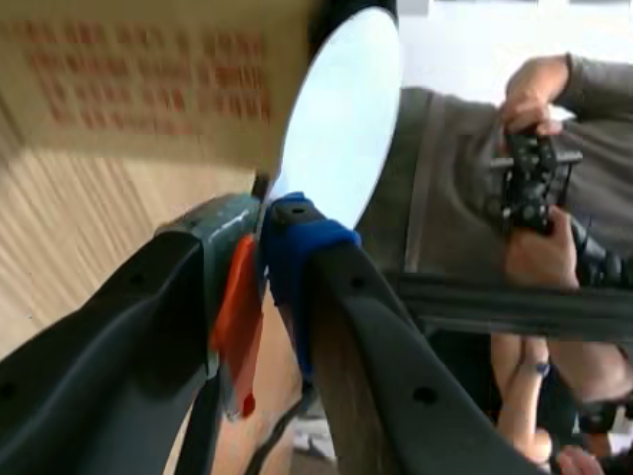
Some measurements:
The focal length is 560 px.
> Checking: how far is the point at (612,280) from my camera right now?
From the lens, the point at (612,280) is about 0.857 m away.
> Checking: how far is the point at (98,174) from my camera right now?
From the lens, the point at (98,174) is about 0.231 m away.
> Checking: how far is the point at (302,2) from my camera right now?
From the lens, the point at (302,2) is about 0.120 m away.
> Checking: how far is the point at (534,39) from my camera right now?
From the lens, the point at (534,39) is about 2.206 m away.
